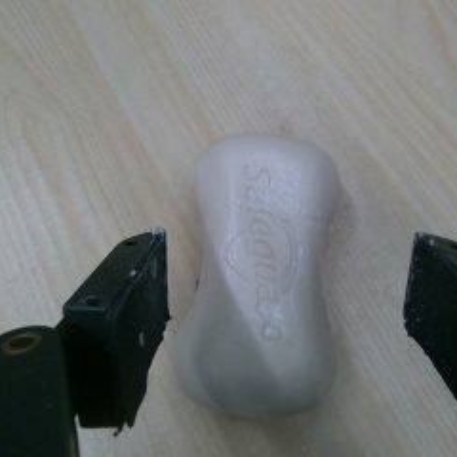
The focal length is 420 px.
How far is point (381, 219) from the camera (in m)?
0.17
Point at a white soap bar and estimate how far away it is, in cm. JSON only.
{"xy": [254, 360], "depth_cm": 12.3}
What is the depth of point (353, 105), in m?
0.18
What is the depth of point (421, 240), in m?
0.10
